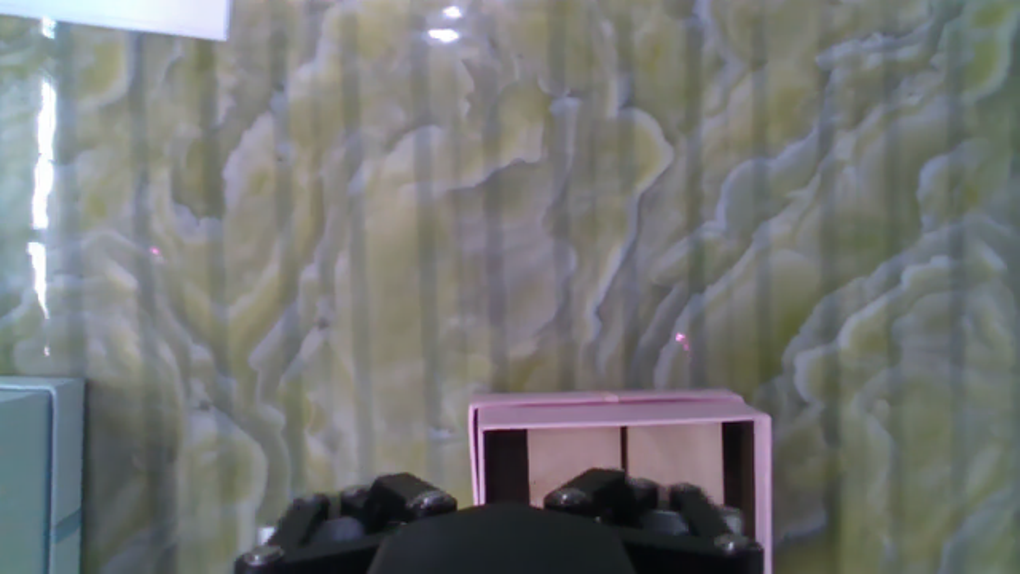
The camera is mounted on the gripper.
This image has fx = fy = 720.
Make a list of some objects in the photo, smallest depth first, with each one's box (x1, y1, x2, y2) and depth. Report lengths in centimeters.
pink box: [469, 391, 771, 574], 35.9 cm
light blue box: [0, 378, 84, 574], 36.8 cm

